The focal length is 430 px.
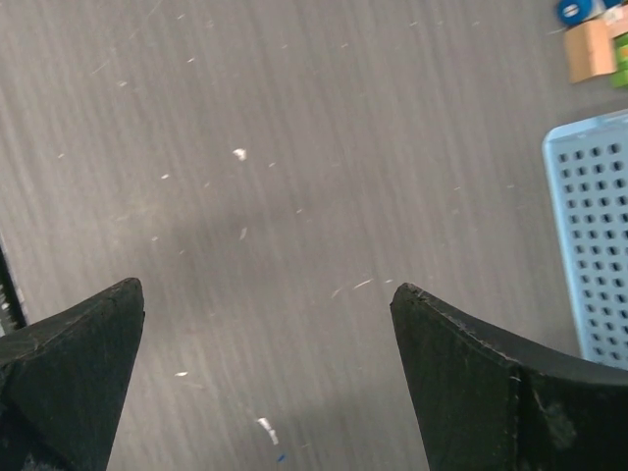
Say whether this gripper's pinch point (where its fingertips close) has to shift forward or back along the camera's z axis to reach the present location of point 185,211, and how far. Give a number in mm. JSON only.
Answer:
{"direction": "forward", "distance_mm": 182}

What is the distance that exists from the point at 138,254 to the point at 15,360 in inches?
10.24

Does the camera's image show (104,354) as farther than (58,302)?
No

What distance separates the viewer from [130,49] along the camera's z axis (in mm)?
316

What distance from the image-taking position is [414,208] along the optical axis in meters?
0.390

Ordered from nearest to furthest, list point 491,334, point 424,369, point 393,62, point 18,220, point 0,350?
point 0,350
point 491,334
point 424,369
point 18,220
point 393,62

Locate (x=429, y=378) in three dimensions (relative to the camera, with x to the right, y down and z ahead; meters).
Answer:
(0.031, 0.039, 0.119)

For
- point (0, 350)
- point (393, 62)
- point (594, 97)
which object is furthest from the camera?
point (594, 97)

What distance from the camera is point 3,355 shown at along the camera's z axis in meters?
0.076

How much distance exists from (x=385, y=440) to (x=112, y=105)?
0.366 meters

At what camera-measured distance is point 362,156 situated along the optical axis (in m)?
0.374

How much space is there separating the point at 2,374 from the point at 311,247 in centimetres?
29.9

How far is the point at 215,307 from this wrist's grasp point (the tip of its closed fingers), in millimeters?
205

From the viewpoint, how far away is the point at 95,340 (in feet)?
0.340

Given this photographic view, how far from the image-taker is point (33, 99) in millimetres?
296

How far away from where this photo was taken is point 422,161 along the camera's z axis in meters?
0.392

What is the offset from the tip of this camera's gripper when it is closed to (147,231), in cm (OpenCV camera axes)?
(-11.4, -2.3, 17.4)

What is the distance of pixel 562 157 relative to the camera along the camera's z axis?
42.1 cm

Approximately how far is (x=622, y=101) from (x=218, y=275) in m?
0.439

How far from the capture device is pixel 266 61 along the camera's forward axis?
0.347 m

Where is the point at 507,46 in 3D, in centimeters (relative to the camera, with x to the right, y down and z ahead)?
(18.1, -17.7, 41.5)

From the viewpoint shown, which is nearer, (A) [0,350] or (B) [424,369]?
(A) [0,350]

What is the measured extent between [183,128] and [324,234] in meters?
0.144

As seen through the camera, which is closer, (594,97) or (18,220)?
(18,220)

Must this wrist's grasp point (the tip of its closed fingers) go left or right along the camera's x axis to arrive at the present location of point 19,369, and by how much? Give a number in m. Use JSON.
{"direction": "left", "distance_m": 0.037}

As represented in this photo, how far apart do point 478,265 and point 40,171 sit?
15.03 inches

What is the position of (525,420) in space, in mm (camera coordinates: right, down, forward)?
(36, 32, 76)
